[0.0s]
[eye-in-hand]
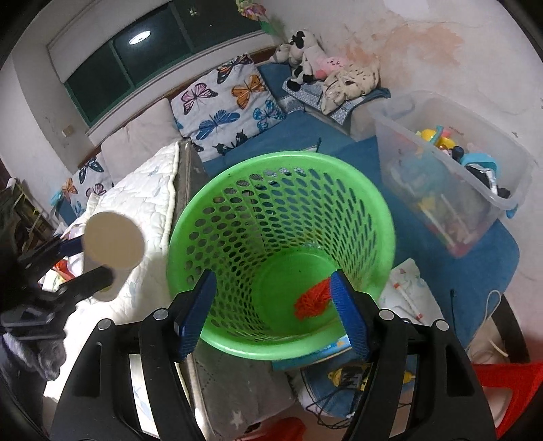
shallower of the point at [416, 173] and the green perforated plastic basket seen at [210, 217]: green perforated plastic basket seen at [210, 217]
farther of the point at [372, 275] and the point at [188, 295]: point at [372, 275]
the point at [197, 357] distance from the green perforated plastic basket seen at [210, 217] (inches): 8
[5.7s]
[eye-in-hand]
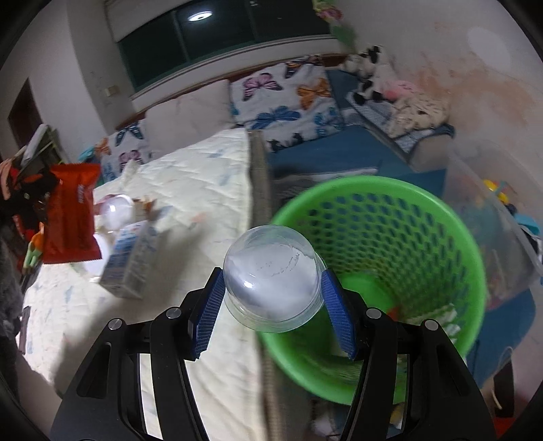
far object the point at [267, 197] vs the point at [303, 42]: point at [303, 42]
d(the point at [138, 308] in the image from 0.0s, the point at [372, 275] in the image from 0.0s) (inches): 11
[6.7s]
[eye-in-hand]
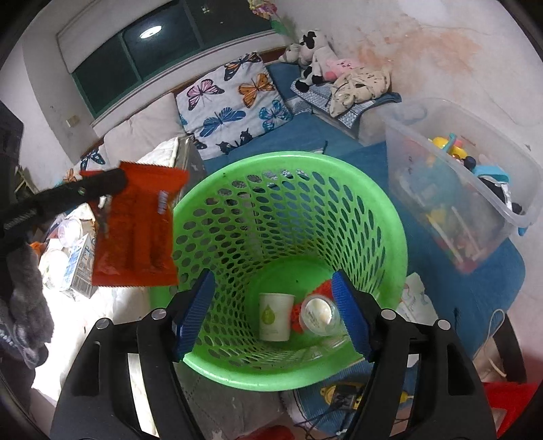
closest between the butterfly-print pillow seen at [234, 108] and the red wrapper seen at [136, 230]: red wrapper
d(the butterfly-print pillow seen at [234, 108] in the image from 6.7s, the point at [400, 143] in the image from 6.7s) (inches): 35
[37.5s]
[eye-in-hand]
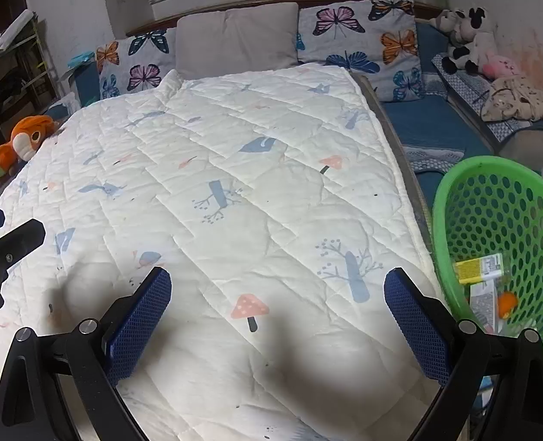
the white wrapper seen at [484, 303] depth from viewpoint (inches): 11
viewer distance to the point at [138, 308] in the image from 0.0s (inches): 8
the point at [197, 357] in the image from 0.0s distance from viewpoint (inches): 7
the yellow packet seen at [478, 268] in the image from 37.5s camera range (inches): 12
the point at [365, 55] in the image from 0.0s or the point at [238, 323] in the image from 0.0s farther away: point at [365, 55] in the image from 0.0s
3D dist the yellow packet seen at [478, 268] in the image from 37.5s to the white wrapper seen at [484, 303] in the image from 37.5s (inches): 2
